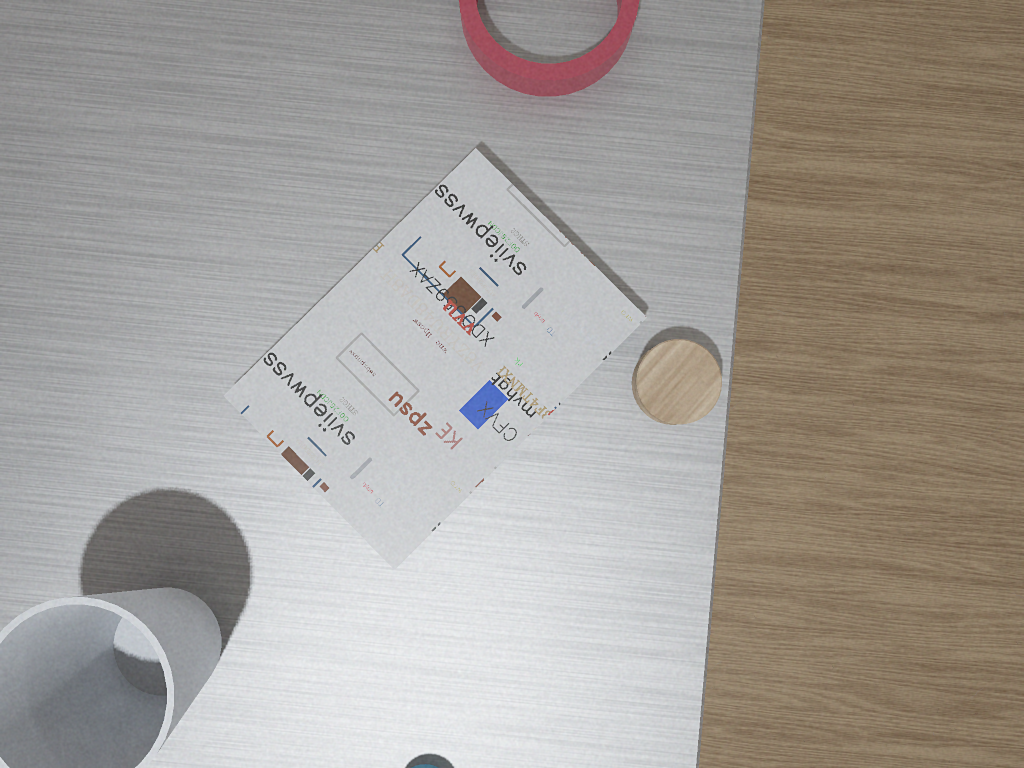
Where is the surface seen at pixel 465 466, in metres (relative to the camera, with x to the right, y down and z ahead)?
(-0.024, 0.042, 0.495)

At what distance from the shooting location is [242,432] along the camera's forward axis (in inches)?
20.27

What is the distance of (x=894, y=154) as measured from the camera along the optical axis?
118.9cm

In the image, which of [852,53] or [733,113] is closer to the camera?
[733,113]

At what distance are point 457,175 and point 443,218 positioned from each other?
0.077 feet

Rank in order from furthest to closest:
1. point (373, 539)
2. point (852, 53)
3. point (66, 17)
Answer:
point (852, 53) > point (66, 17) > point (373, 539)

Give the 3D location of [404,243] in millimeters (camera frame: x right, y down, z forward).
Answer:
(-55, -72, 502)

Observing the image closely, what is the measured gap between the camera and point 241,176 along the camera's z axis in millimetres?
522

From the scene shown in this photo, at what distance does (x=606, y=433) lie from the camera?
0.515 m

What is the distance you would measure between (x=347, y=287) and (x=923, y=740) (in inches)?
38.68

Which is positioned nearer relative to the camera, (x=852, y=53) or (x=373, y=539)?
(x=373, y=539)

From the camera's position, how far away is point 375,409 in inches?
19.56

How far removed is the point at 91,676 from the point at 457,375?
0.233 metres

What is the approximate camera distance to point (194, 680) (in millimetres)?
442

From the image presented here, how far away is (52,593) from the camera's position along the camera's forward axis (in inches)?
20.08

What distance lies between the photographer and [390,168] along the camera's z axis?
523 millimetres

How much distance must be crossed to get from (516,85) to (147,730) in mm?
368
